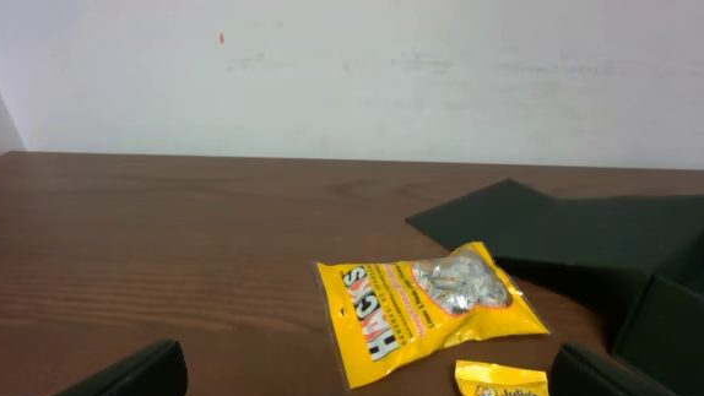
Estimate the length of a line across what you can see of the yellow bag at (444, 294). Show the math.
Real size ≈ 15.3 cm
Opposite edges: (334, 326), (508, 277)
Apparent size = sqrt((508 - 334)^2 + (326 - 277)^2) = 181 px
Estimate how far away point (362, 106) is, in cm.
59.6
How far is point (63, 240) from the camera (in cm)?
41.7
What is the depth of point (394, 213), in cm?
48.6
